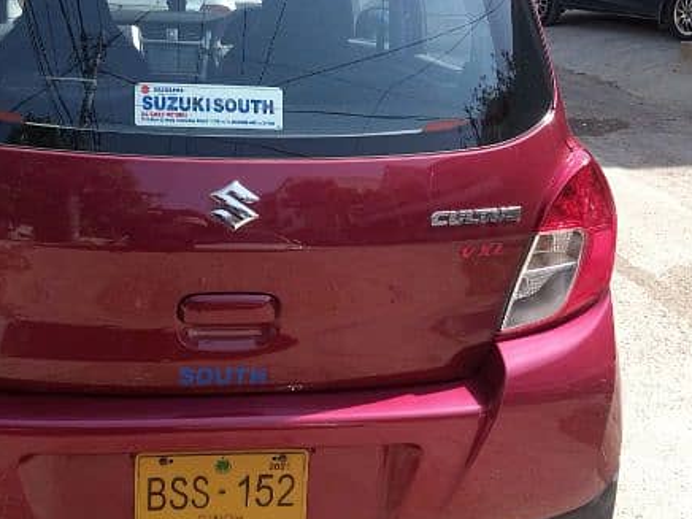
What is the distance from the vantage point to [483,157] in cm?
225

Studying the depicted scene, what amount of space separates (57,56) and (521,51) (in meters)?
1.01

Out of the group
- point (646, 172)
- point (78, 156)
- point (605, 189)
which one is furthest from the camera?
point (646, 172)

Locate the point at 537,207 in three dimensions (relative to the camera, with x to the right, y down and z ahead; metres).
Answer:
(0.39, -0.11, 2.29)

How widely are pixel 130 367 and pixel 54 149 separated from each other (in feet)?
1.46

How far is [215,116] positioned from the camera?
2114mm

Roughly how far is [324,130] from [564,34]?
38.6ft

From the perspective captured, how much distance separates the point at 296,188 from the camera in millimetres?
2100

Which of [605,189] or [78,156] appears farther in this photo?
[605,189]

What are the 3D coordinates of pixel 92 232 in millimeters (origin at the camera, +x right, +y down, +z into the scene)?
(-478, -51, 2041)

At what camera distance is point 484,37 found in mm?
2398

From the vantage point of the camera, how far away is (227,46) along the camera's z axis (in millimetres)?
2219

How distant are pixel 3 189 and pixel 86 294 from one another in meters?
0.25

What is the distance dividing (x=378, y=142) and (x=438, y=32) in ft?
1.19

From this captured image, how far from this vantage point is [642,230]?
613cm

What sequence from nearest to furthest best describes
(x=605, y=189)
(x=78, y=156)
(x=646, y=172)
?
(x=78, y=156) → (x=605, y=189) → (x=646, y=172)

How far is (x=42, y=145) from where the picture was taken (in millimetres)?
2054

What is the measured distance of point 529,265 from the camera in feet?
7.58

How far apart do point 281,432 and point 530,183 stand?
73 cm

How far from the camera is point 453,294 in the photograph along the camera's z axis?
224 centimetres

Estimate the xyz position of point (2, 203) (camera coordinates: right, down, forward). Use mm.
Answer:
(-647, -104, 2020)
